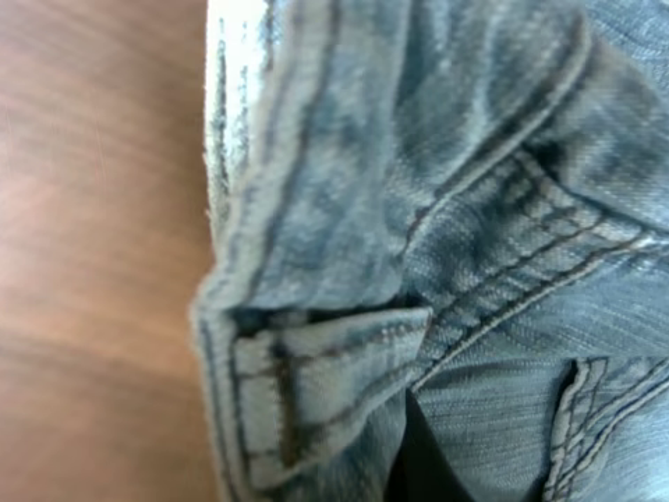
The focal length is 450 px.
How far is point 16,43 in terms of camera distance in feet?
0.228

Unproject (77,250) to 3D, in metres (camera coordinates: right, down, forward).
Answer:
(-0.046, 0.000, 0.085)

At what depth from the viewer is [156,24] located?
7.2 cm

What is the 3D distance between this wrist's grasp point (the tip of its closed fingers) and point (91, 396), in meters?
0.057

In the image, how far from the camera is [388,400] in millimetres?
84

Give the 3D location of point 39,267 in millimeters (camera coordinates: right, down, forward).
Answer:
(-53, 3, 85)

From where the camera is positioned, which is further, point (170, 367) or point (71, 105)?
point (170, 367)

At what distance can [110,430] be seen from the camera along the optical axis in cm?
10.4

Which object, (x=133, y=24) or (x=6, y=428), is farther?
(x=6, y=428)

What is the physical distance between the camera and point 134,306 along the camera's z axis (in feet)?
0.303

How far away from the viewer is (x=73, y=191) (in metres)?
0.080

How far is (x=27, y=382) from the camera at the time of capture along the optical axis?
9.4 centimetres

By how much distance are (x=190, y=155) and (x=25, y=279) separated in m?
0.038

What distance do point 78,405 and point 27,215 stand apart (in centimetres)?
4.3

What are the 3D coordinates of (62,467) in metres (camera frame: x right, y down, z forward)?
(-0.061, 0.049, 0.106)

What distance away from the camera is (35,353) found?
0.092 meters

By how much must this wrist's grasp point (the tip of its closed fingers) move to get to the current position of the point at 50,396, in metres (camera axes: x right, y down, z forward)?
(-0.064, -0.004, 0.002)

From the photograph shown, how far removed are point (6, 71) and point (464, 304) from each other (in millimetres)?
99

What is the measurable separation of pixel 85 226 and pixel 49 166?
12 mm

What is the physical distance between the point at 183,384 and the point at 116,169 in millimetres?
49

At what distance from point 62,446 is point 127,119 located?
7.5cm

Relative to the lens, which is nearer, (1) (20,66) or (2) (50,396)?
(1) (20,66)

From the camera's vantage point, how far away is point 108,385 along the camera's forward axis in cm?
9.9
